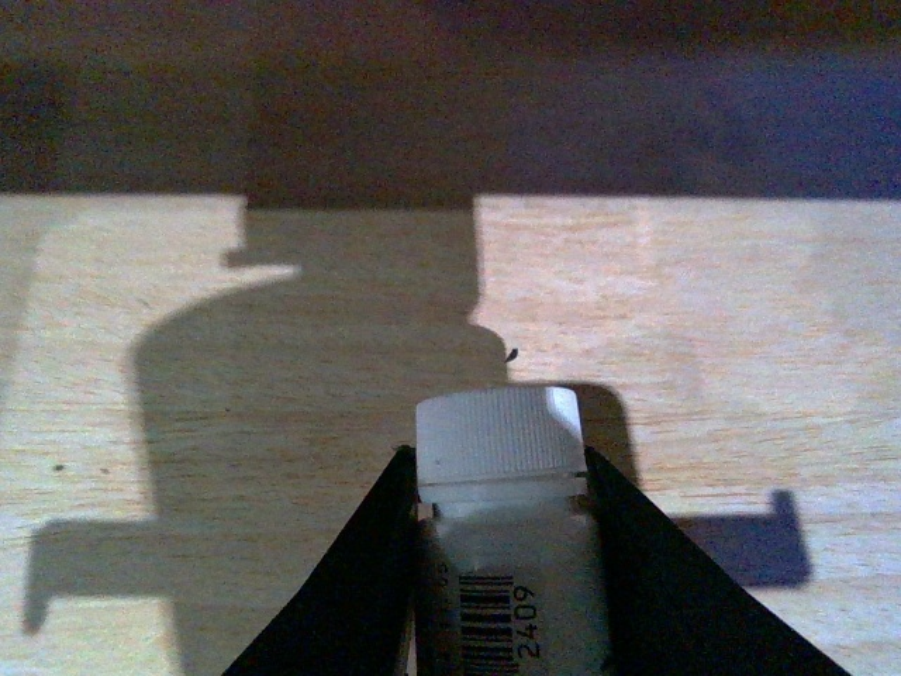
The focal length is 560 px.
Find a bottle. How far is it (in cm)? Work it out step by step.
Location: (508, 542)
Edges: (418, 531), (597, 531)
Apparent size = 597 - 418 = 179 px
Real size ≈ 2.6 cm
Distance = focal length * real size / apparent size = 560 * 2.6 / 179 = 8.1 cm
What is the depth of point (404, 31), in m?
0.166
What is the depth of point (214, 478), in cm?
12.8
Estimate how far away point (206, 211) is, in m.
0.148
